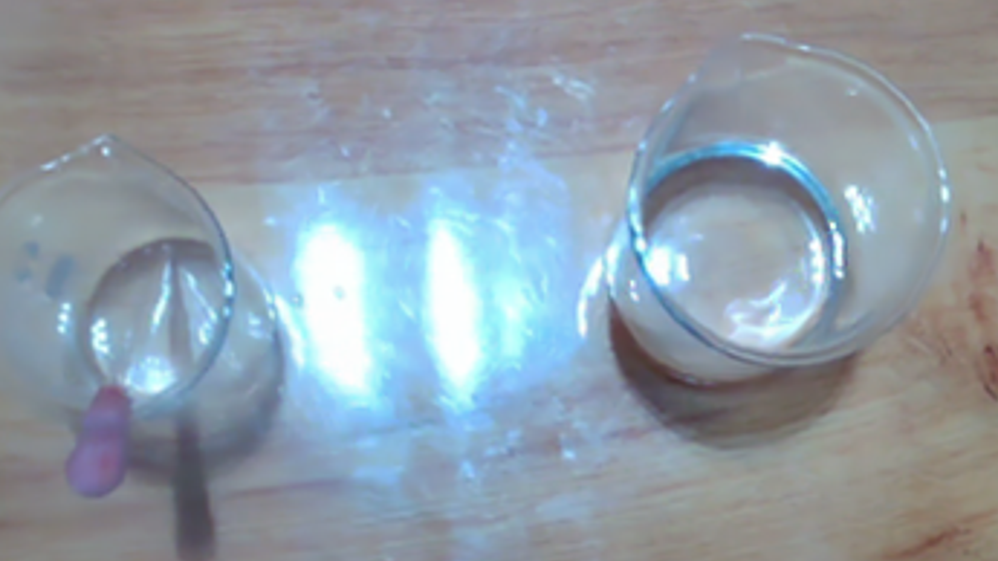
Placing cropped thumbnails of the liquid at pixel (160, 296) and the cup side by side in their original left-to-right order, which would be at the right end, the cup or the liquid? the cup
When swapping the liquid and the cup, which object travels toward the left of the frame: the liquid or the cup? the cup
